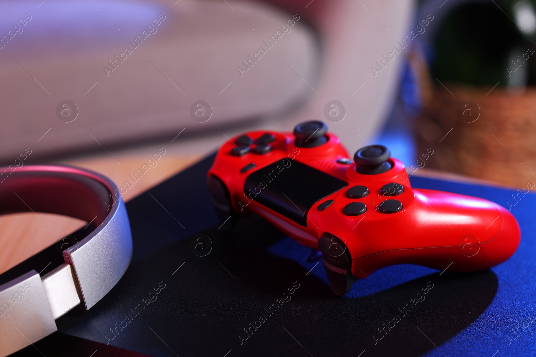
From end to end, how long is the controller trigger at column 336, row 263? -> 1.2 inches
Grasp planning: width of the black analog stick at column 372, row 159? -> 0.7 inches
